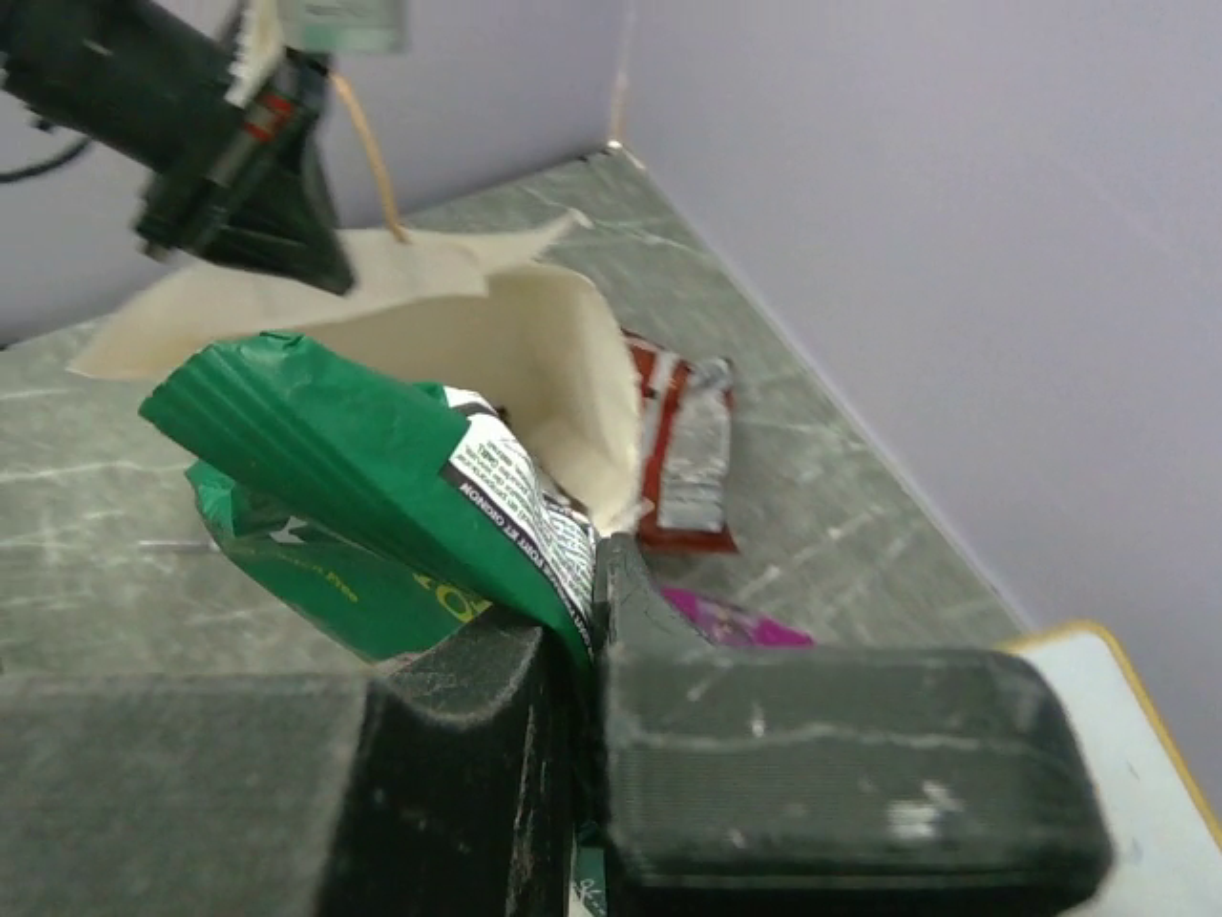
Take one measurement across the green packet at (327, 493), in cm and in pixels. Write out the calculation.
Real span ≈ 5.8 cm
Endpoints: (172, 440), (591, 583)
Apparent span = √((591 - 172)² + (583 - 440)²) = 443 px
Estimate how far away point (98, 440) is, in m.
0.616
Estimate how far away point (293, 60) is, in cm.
28.2
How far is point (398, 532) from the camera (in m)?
0.089
